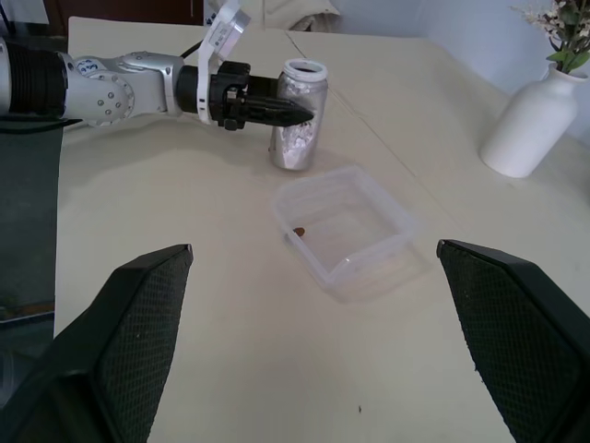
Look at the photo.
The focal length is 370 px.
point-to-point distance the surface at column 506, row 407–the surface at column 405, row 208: 346mm
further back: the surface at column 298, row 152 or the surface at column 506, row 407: The surface at column 298, row 152
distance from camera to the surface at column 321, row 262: 324mm
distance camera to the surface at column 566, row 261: 390mm
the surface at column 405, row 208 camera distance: 403mm
